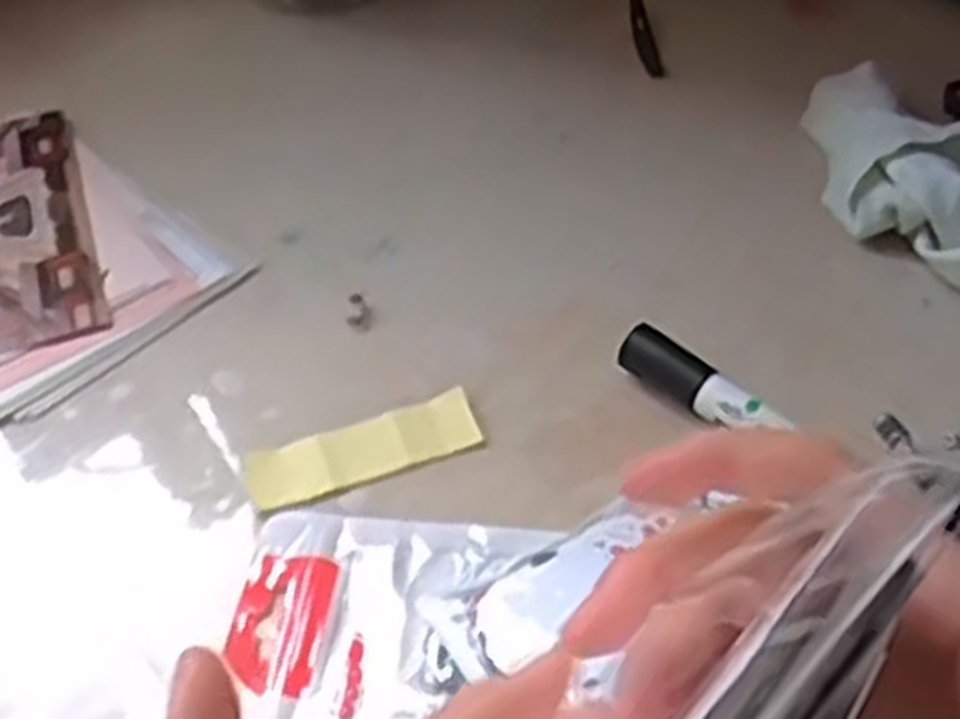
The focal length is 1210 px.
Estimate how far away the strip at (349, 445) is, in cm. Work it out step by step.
Edges: (246, 490), (475, 415)
True size ≈ 8.4 cm
Size in pixels = √((475 - 246)² + (490 - 415)²) = 241 px
Distance from the camera = focal length · true size / size in pixels = 1210 · 8.4 / 241 = 42.2 cm
